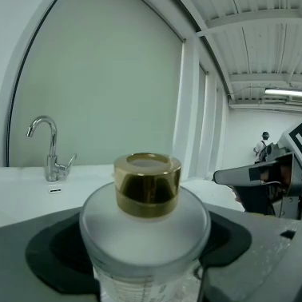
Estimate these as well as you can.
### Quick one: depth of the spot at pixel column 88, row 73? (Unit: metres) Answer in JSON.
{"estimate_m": 0.628}

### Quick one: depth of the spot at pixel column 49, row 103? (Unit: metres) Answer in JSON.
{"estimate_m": 0.499}

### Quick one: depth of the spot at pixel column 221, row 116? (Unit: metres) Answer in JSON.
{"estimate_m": 2.892}

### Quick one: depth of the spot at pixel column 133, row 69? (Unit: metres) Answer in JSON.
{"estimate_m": 0.886}

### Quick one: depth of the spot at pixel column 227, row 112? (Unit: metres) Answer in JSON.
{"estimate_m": 3.534}

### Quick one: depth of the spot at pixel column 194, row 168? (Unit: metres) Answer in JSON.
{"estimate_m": 2.395}

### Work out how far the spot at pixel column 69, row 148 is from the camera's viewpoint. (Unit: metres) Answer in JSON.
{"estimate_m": 0.633}

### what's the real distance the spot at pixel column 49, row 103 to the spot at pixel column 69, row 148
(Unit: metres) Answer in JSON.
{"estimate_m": 0.290}

